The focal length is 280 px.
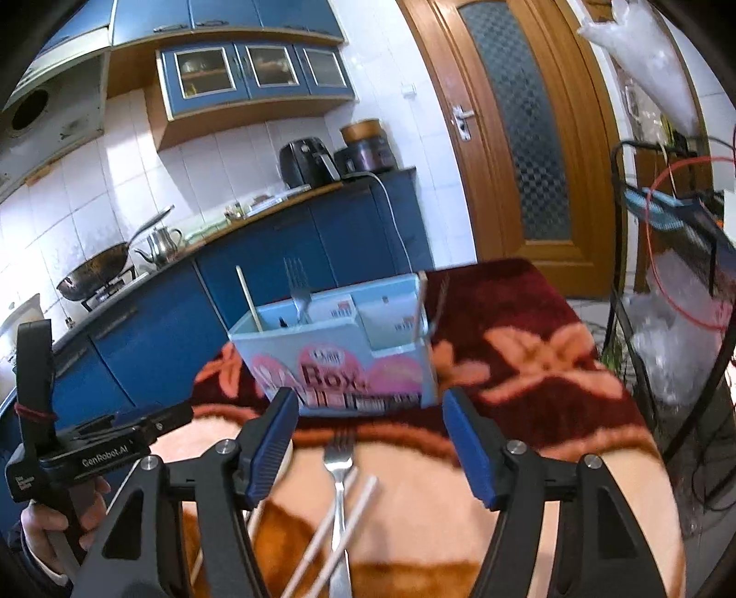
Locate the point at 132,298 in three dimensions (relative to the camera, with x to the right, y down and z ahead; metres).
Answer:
(-0.623, -0.056, 0.548)

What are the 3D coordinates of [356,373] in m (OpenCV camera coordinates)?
(-0.011, 0.047, 0.242)

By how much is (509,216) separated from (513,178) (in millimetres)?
199

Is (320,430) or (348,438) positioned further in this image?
(320,430)

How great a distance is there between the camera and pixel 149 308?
0.593 meters

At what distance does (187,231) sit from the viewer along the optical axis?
104.3cm

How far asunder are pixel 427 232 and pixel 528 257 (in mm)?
620

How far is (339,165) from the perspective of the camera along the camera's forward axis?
1364 millimetres

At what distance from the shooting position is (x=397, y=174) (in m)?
1.340

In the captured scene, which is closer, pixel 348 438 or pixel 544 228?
pixel 348 438

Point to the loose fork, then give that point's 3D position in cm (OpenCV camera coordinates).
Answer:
(339, 464), at (-2.3, 11.6, 20.4)

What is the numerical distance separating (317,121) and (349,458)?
1.904 metres

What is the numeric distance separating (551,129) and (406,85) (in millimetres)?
783

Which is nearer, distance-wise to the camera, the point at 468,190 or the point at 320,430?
the point at 320,430

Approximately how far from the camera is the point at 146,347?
0.593 m

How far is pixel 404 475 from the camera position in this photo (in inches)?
7.61

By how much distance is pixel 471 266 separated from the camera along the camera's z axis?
494 mm

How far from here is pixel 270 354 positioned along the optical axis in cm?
25.1
